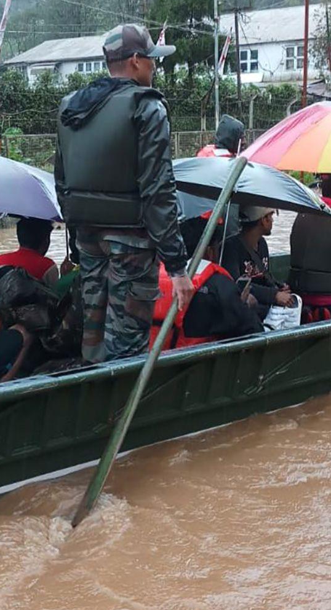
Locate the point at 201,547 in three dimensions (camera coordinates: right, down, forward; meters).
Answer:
(0.17, 1.15, 4.61)

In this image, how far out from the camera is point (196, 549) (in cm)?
459

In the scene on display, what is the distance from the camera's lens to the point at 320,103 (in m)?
6.62

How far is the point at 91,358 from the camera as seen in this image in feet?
16.9

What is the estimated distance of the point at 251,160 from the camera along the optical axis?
6195 millimetres

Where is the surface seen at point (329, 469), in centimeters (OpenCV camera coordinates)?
(95, 95, 564)

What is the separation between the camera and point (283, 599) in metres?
4.16

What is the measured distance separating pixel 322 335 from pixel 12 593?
2.74 metres

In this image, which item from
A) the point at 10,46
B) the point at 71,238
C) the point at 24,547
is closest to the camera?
the point at 24,547

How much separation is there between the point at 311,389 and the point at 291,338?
2.46 feet

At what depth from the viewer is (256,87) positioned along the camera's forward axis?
43726mm

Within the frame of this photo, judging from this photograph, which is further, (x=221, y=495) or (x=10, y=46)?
(x=10, y=46)

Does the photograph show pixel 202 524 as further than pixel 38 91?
No

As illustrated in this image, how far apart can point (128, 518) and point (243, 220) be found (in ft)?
7.42

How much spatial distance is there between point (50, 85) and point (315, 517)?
31.8m

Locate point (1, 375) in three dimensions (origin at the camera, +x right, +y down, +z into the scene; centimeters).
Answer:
(-92, 39, 544)

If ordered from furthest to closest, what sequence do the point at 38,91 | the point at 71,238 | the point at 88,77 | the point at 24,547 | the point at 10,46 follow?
the point at 10,46, the point at 88,77, the point at 38,91, the point at 71,238, the point at 24,547

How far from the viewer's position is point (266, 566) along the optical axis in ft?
14.6

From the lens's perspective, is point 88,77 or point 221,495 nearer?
point 221,495

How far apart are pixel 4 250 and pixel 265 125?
87.5ft

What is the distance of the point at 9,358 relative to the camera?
17.8 feet

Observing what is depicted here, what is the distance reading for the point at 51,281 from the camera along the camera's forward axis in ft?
19.7

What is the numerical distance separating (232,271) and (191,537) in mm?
2102
